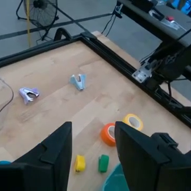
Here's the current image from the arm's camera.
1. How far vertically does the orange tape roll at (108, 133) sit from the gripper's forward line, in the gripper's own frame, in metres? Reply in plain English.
That's 0.196 m down, gripper frame.
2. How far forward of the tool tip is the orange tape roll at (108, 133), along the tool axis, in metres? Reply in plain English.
It's 0.307 m.
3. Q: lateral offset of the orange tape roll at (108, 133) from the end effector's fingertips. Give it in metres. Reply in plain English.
Approximately 0.076 m right.
